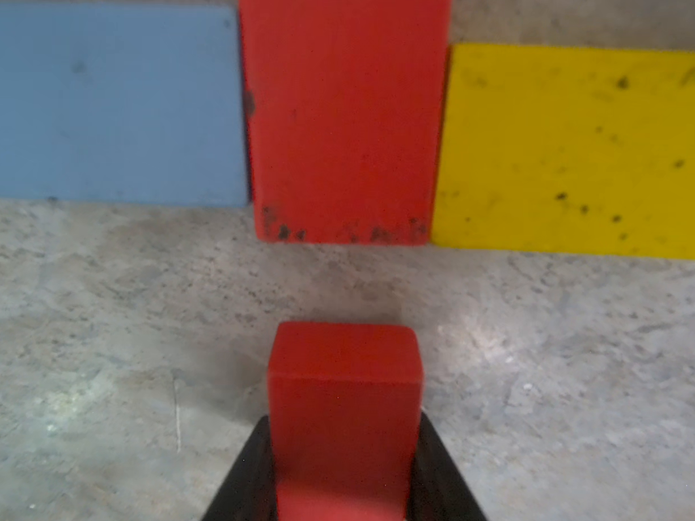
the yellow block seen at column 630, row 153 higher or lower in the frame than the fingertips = higher
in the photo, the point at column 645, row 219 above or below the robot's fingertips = above
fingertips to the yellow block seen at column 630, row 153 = 8.2 cm
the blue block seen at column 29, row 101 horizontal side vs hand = left
